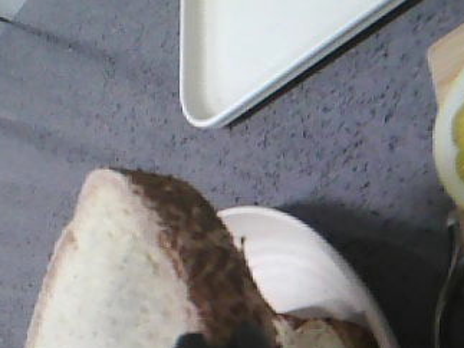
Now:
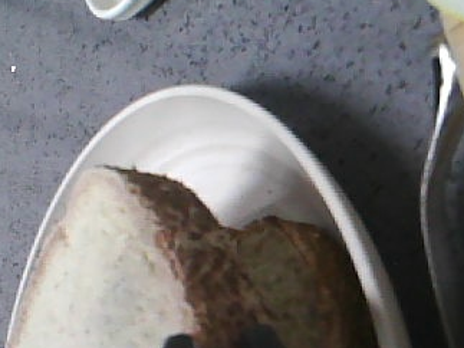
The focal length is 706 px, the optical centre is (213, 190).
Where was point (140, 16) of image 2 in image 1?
[225, 127]
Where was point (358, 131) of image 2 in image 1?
[394, 258]
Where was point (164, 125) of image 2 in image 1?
[246, 229]
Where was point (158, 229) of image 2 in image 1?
moved
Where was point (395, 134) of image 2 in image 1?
[421, 266]
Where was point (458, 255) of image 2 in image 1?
out of view
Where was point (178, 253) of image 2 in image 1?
moved
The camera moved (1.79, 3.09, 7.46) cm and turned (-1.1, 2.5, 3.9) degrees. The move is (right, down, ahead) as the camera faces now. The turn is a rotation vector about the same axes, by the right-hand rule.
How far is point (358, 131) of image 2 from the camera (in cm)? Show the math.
In image 1: (394, 258)
Lens distortion: small
Corrected for the turn = (394, 258) rotated by (1.1, -2.5, -3.9) degrees = (365, 232)
Shift in y = 232 - 131 = 101 px
Pixels from centre = 232 - 190 = 42 px
Depth = (focal length * move down - pixels from centre * move ahead) / shift = (706 * 3.09 - 42 * 7.46) / 101 = (2181.54 - 313.32) / 101 = 1868.22 / 101 = 18.5 cm
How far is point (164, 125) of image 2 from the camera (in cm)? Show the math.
In image 1: (246, 229)
Lens distortion: small
Corrected for the turn = (246, 229) rotated by (1.1, -2.5, -3.9) degrees = (217, 214)
Shift in y = 214 - 125 = 89 px
Pixels from centre = 214 - 190 = 24 px
Depth = (focal length * move down - pixels from centre * move ahead) / shift = (706 * 3.09 - 24 * 7.46) / 89 = (2181.54 - 179.04) / 89 = 2002.5 / 89 = 22.5 cm
